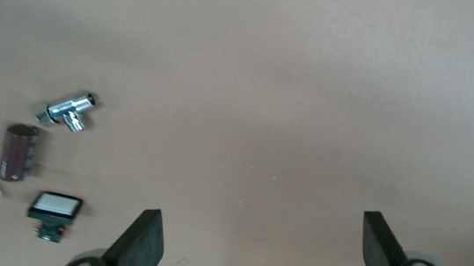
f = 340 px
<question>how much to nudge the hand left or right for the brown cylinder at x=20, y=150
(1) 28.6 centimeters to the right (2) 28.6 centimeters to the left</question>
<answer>(2)</answer>
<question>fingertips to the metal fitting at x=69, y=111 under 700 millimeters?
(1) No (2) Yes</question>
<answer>(2)</answer>
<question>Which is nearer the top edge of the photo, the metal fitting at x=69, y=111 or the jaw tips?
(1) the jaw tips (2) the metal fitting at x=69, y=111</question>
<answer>(2)</answer>
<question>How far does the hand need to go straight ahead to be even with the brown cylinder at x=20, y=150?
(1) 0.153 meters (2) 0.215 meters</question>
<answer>(2)</answer>
